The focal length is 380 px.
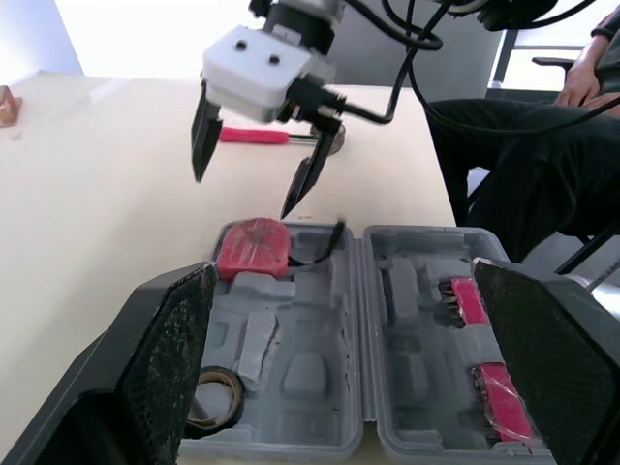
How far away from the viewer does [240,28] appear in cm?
20.1

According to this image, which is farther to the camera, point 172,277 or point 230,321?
point 230,321

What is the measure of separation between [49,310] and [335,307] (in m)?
0.23

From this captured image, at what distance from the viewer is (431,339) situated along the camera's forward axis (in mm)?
260

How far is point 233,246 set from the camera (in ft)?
1.04

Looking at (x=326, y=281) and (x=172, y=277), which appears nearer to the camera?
(x=172, y=277)

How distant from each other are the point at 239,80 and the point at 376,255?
197 mm

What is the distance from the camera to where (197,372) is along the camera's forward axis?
8.4 cm

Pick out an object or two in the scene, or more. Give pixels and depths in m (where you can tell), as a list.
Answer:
- seated person (543, 120)
- case (320, 379): 0.241 m

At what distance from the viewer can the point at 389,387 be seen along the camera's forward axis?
0.24 meters

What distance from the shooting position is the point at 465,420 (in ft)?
0.72

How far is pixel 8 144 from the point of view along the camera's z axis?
1.791 feet

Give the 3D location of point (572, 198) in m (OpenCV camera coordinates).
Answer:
(0.496, -0.070, 0.720)

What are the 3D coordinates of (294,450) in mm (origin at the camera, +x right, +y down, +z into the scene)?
(-10, 113, 196)

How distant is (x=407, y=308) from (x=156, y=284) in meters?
0.23

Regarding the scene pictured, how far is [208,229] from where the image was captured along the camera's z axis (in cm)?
37.7

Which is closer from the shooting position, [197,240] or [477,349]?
[477,349]

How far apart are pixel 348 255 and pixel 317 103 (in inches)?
5.50
